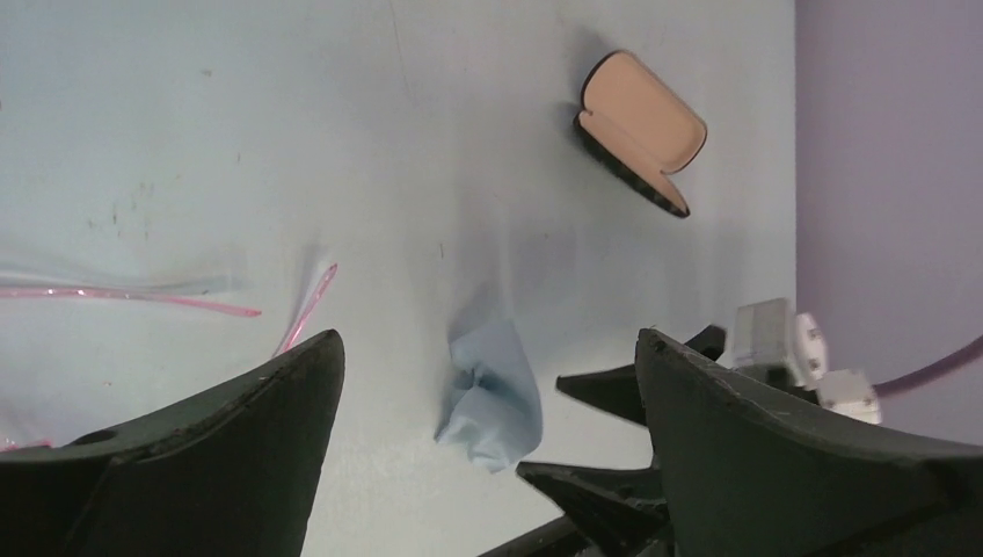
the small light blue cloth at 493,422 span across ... 6.8cm.
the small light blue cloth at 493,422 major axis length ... 11.4cm.
